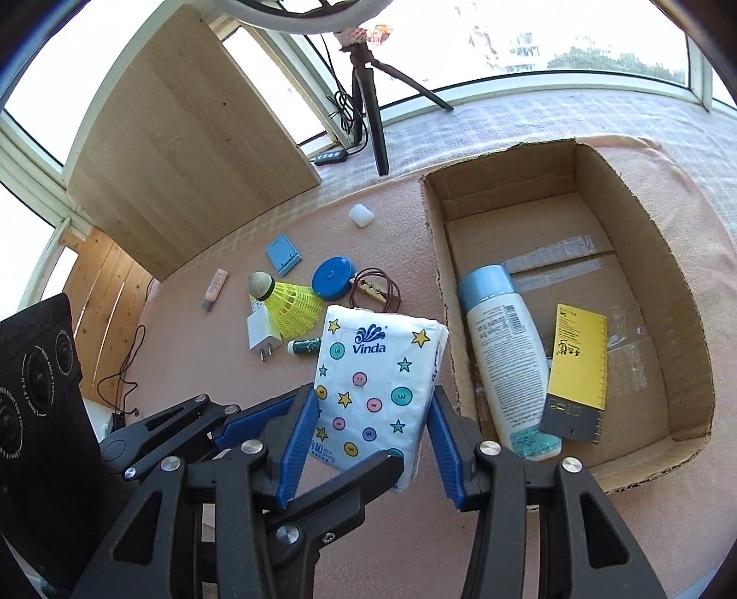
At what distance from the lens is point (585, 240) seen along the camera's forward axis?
0.19m

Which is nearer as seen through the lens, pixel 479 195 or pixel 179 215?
pixel 479 195

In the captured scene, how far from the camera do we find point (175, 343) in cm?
43.8

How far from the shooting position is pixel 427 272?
0.856 ft

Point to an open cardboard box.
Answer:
(682, 295)

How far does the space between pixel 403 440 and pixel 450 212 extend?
225 mm

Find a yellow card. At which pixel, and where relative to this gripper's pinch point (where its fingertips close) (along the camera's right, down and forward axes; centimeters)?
(576, 369), offset (13.4, -0.4, 2.1)

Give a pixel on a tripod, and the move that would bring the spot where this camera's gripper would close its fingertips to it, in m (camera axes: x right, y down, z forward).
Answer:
(369, 92), offset (-0.003, -0.329, 0.154)

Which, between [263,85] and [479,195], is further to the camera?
[263,85]

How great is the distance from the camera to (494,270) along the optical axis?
0.20 m

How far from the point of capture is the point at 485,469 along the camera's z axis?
0.07m

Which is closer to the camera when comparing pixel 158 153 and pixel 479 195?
pixel 479 195

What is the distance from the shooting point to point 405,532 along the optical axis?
0.17 metres

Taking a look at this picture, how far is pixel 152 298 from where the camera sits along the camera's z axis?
604 millimetres

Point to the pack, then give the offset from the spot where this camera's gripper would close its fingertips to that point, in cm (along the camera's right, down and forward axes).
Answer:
[378,387], offset (0.2, -1.0, -1.9)

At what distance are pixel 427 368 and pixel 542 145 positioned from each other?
23.0 centimetres

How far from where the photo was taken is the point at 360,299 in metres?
0.28

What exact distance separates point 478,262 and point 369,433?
0.18m

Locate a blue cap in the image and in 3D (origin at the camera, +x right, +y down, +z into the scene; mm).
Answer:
[332, 278], at (-40, -43, 294)

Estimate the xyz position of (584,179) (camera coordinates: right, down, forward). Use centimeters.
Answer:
(20.2, -13.3, 18.8)

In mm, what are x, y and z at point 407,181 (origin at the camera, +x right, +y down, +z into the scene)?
(46, -172, 325)

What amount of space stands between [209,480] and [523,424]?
16.3cm
